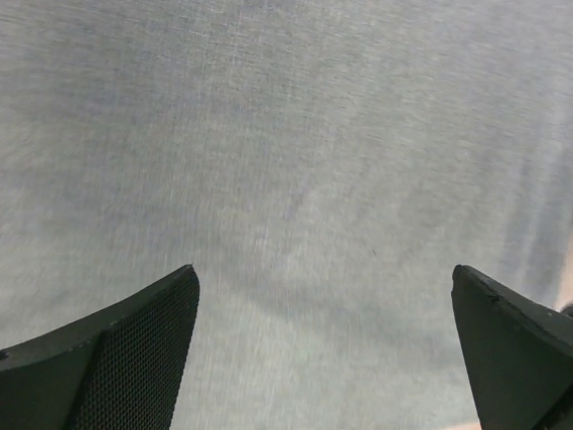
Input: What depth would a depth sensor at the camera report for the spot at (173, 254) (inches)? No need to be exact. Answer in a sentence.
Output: I'd say 11 in.
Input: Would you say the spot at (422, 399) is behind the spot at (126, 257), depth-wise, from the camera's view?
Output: Yes
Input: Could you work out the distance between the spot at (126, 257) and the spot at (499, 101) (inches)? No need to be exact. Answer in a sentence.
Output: The distance is about 12 in.
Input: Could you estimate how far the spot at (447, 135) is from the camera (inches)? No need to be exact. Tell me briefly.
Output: Approximately 13 in.
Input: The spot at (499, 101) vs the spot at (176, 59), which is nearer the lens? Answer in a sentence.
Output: The spot at (176, 59) sits closer.
